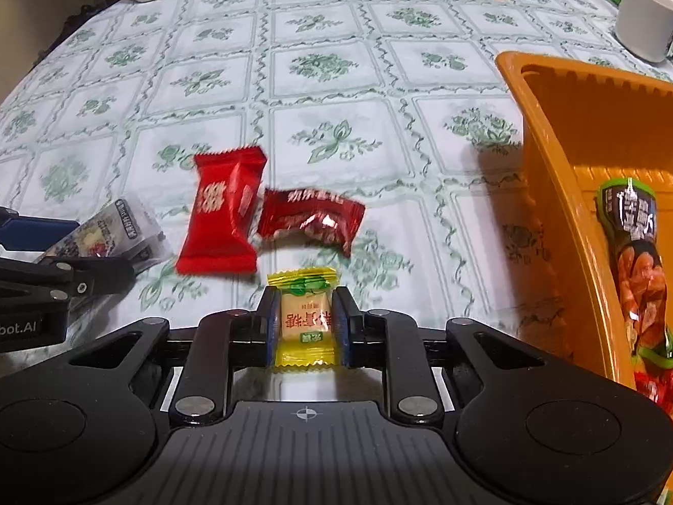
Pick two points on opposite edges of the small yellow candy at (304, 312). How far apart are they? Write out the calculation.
Physical size ≈ 3.9 cm
Opposite edges: (302, 268), (307, 367)
Apparent size = √((307 - 302)² + (367 - 268)²) = 99 px
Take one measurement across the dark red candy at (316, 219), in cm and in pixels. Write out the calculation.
Physical size ≈ 5.1 cm
Opposite edges: (261, 208), (358, 228)
Apparent size = √((358 - 261)² + (228 - 208)²) = 99 px
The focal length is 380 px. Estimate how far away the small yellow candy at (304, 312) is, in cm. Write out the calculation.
Distance from the camera = focal length · physical size / apparent size = 380 · 3.9 / 99 = 15.0 cm
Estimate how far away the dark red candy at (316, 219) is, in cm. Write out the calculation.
Distance from the camera = focal length · physical size / apparent size = 380 · 5.1 / 99 = 19.6 cm
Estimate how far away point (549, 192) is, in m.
0.153
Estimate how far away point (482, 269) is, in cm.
17.3
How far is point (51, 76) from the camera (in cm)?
35.2
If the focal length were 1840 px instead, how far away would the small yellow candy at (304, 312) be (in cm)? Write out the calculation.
Distance from the camera = focal length · physical size / apparent size = 1840 · 3.9 / 99 = 72.5 cm
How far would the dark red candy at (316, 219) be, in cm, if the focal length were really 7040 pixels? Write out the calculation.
Distance from the camera = focal length · physical size / apparent size = 7040 · 5.1 / 99 = 362.7 cm
